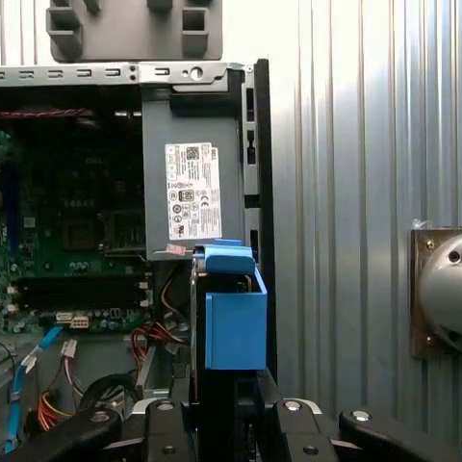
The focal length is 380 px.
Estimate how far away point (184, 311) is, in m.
0.456
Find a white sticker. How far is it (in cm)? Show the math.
Pixel: (193, 173)
Edges: (167, 192), (219, 190)
Size in the image = √((219 - 167)² + (192 - 190)²) = 52 px
Real size ≈ 4.2 cm
Depth = focal length × real size / size in the image = 380 × 4.2 / 52 = 30.7 cm
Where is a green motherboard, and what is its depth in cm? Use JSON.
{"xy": [45, 225], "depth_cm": 44.3}
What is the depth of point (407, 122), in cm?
47.4
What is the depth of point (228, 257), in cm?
13.1
